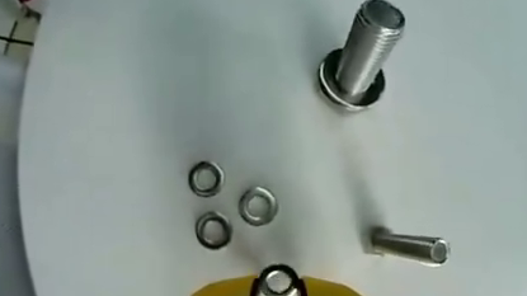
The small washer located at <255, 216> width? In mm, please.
A grasp on the small washer located at <255, 216> requires a jaw opening of about 19 millimeters.
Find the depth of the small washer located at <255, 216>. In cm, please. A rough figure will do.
The distance between the lens and the small washer located at <255, 216> is 14 centimeters.
